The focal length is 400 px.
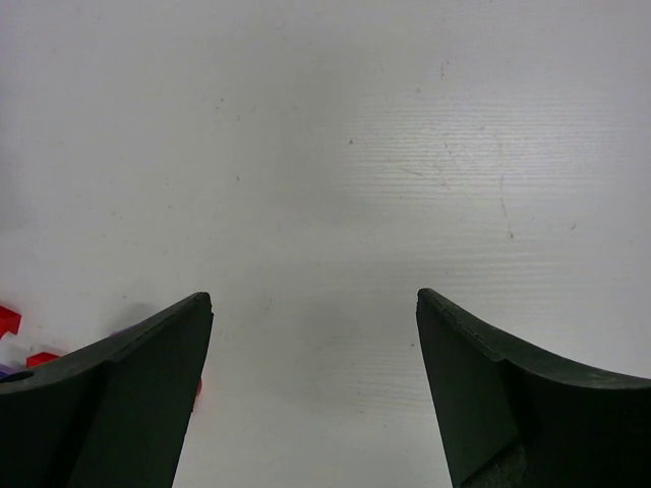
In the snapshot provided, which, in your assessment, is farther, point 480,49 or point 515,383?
point 480,49

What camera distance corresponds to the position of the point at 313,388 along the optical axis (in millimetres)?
299

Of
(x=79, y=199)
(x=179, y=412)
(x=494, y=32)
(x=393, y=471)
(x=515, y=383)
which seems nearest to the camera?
(x=515, y=383)

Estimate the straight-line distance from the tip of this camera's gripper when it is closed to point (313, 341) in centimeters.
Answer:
15.5

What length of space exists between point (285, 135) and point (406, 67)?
95 millimetres

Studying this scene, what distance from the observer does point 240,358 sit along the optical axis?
308 millimetres

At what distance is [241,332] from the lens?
1.005ft

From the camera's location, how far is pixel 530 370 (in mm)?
73

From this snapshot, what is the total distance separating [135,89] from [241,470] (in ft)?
1.015

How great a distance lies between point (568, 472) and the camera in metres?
0.060

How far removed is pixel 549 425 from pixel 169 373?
9.0 cm

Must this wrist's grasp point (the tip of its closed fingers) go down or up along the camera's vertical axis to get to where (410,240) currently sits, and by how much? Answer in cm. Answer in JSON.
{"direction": "up", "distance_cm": 2.4}

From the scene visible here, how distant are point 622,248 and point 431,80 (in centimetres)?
16.2

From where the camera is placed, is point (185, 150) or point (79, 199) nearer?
point (185, 150)

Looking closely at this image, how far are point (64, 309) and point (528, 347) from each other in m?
0.366

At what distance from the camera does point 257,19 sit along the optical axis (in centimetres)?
28.6

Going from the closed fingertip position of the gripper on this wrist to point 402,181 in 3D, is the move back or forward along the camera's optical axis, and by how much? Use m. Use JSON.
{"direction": "forward", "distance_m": 0.125}

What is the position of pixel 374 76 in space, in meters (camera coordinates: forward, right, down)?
(0.273, 0.032, -0.116)

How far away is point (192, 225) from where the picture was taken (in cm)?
30.8

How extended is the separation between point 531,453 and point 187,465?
13.02 inches

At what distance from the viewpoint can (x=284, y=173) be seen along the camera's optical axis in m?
0.290

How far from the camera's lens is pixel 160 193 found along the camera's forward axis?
31.1 cm

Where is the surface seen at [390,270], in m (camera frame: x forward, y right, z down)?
(0.281, 0.044, 0.017)

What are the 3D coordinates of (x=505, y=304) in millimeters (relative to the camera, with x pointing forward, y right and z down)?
(268, 119, 38)

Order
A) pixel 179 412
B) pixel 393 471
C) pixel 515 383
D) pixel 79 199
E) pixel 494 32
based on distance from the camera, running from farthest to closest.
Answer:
pixel 79 199 > pixel 393 471 > pixel 494 32 > pixel 179 412 > pixel 515 383

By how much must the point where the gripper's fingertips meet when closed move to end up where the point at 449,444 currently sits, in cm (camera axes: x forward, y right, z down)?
(-3.8, 3.9, 3.6)
